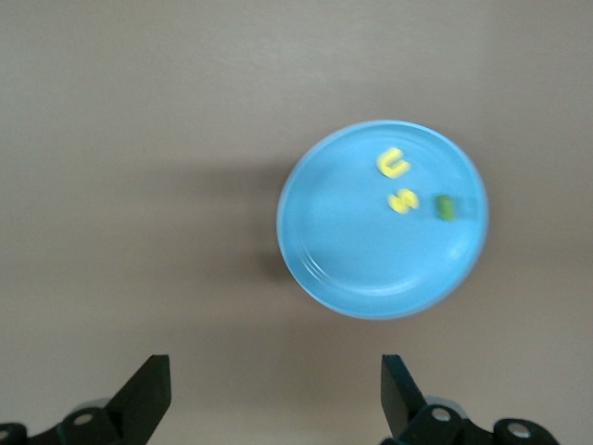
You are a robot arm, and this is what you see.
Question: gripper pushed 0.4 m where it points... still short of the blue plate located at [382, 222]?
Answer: No

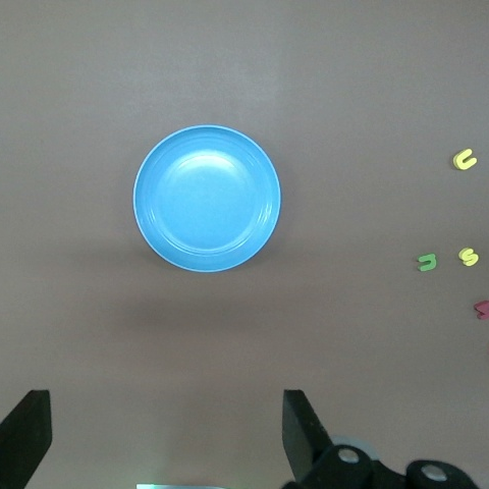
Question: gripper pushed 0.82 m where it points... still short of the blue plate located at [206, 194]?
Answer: No

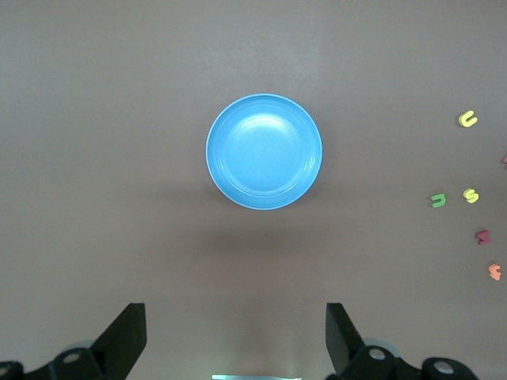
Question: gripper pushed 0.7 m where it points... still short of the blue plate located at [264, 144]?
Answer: No

